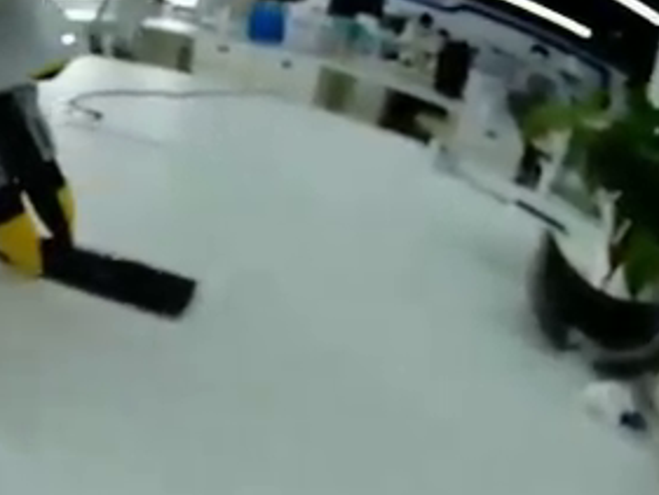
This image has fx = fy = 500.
[INFO] nearer the camera, the remote control @ 130,277 or the spot at 134,233: remote control @ 130,277
[INFO] more distant: the spot at 38,399 or the spot at 510,17: spot at 510,17
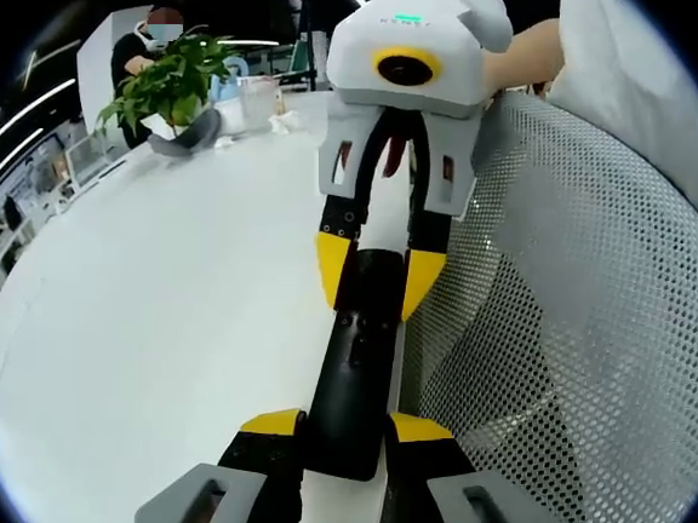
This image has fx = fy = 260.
[INFO] nearer the camera, the spot at 153,289 or the long black remote control @ 349,361: long black remote control @ 349,361
[INFO] more distant: the spot at 273,120 or the spot at 444,90: spot at 273,120
